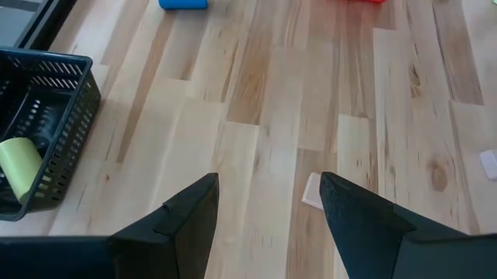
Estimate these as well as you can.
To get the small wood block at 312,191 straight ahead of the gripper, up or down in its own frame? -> Down
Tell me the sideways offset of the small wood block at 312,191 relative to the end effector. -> 5.3 centimetres right
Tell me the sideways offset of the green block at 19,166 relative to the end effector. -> 22.4 centimetres left
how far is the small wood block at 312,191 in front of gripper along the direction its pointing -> Approx. 13.0 centimetres
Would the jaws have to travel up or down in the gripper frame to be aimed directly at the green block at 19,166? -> Down
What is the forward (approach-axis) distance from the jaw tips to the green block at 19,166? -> Approx. 11.2 centimetres
